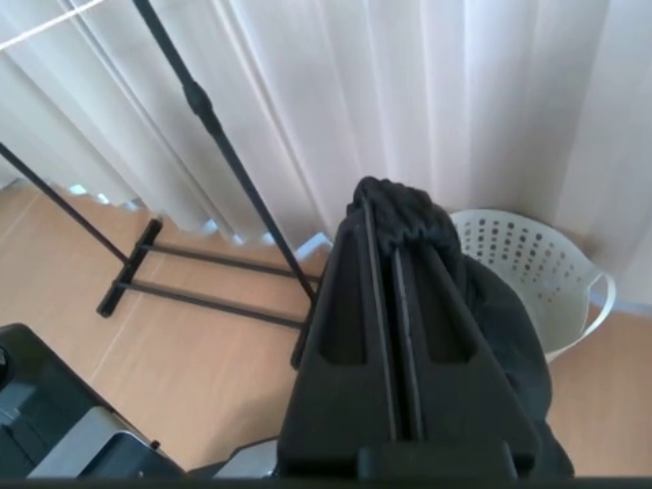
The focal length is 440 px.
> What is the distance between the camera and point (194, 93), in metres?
0.725 metres.
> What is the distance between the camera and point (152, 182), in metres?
1.472 metres.
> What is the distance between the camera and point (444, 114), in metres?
0.847 metres.
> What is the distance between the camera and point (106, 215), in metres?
1.900 metres.
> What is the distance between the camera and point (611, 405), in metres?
1.052 metres.
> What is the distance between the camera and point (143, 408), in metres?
1.371 metres.
